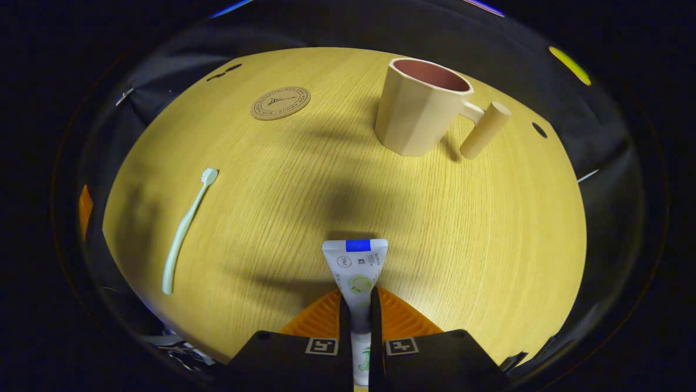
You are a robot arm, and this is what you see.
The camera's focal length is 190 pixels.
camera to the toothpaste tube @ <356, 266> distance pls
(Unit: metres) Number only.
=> 0.119
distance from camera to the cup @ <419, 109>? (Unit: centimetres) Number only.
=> 13.3
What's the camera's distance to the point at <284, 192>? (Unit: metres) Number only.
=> 0.176
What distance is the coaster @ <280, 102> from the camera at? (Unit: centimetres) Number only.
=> 23.7
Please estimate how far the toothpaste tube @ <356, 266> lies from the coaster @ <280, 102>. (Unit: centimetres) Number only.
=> 26.2
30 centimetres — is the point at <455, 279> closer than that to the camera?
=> yes
